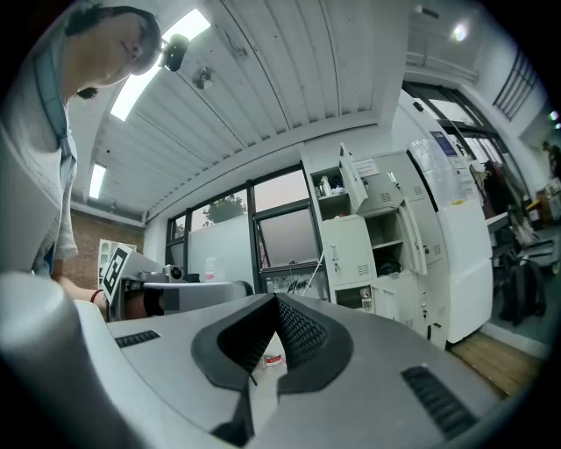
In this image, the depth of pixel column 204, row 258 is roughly 2.30 metres.
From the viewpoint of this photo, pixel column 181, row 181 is 2.28 metres away.
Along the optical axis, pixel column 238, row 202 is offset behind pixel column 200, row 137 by 0.79 metres.
